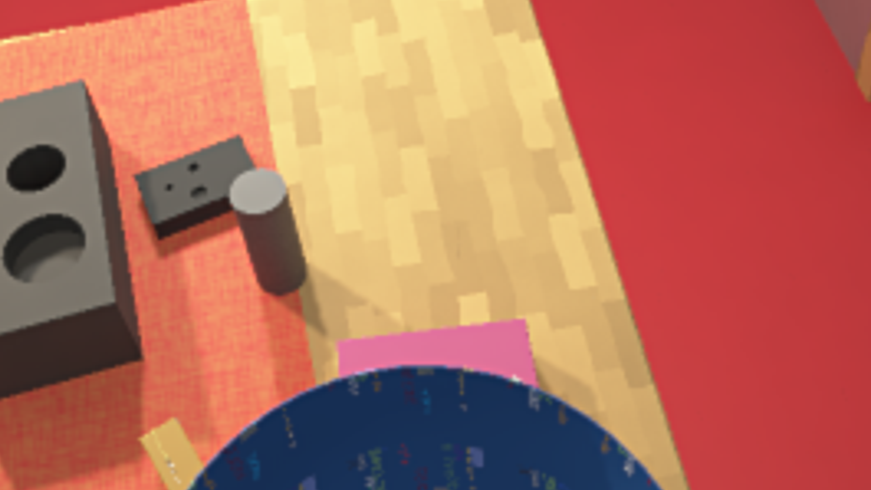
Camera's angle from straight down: 36°
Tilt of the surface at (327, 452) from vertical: 20°
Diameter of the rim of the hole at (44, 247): 5 cm
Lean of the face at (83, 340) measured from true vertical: 0°
